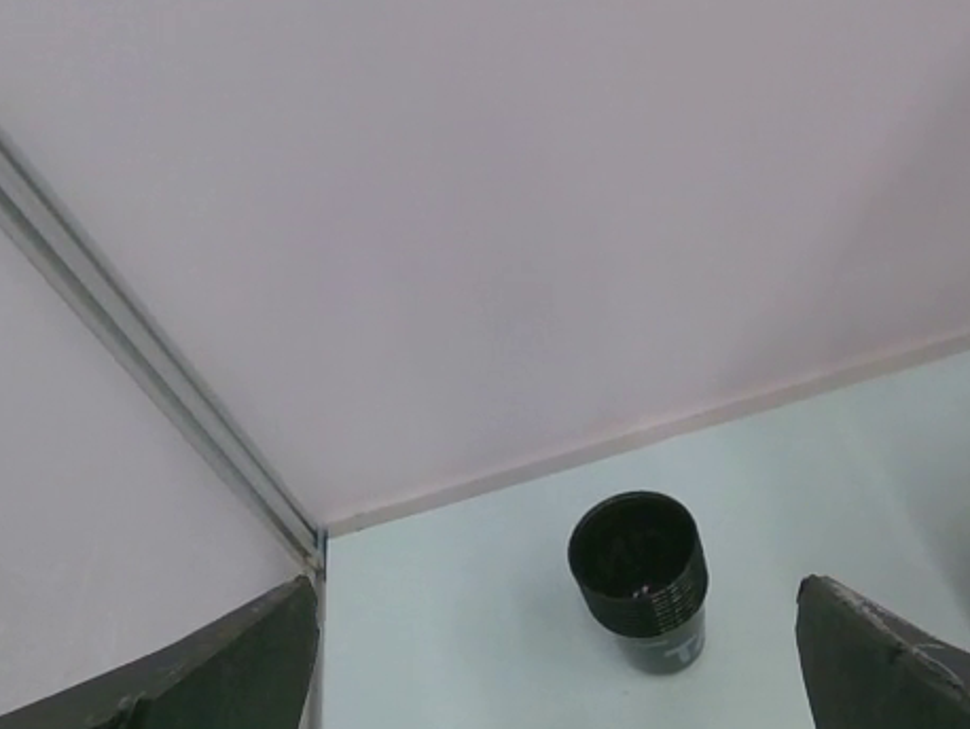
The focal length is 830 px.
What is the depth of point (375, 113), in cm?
55.3
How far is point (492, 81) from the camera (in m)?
0.549
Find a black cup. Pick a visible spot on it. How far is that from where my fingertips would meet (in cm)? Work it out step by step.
Where the fingertips would meet: at (551, 590), depth ≈ 14.9 cm
Black cup: at (636, 560), depth ≈ 60.6 cm
Ahead = object depth - fingertip depth = 60.6 - 14.9 = 45.7 cm
Right of the fingertips ≈ 5.6 cm
Down from the fingertips ≈ 3.2 cm
Straight-line distance = sqrt(ahead^2 + right^2 + down^2) = sqrt(45.7^2 + 5.6^2 + 3.2^2) = 46.2 cm
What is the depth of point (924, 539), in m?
0.655
